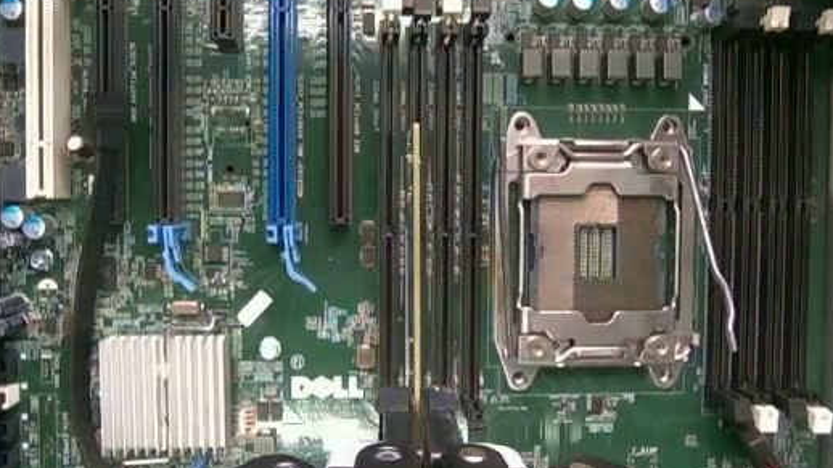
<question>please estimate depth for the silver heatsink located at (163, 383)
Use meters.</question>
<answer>about 0.226 m</answer>
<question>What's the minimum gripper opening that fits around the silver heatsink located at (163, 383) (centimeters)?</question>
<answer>about 4.6 cm</answer>
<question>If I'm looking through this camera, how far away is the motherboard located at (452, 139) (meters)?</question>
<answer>about 0.232 m</answer>
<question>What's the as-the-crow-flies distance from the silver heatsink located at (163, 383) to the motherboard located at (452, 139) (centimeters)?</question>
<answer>about 13.7 cm</answer>
